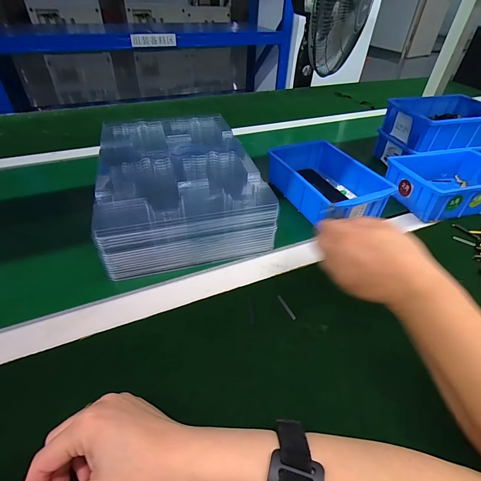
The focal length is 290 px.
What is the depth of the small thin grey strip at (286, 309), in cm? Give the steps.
Edge pixels: (277, 295), (295, 320)
Actual span ~ 3.6 cm
Span in the image = sqrt((295 - 277)**2 + (320 - 295)**2) = 31 px
Depth = focal length * actual span / span in the image = 290 * 3.6 / 31 = 33.7 cm
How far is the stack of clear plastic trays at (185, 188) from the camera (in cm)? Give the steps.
Edge pixels: (93, 202), (279, 203)
Actual span ~ 29.9 cm
Span in the image = sqrt((279 - 93)**2 + (203 - 202)**2) = 186 px
Depth = focal length * actual span / span in the image = 290 * 29.9 / 186 = 46.6 cm
